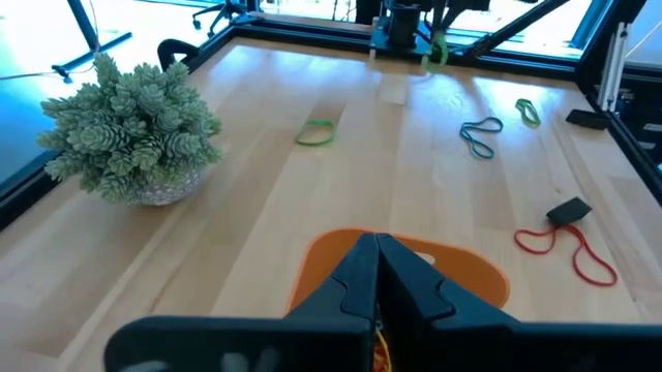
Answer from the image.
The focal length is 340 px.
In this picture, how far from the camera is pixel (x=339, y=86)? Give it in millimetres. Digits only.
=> 588
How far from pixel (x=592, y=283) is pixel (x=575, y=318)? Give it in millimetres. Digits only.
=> 50
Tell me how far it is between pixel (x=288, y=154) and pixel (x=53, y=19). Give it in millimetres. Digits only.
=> 3664
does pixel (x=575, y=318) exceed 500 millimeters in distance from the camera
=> no
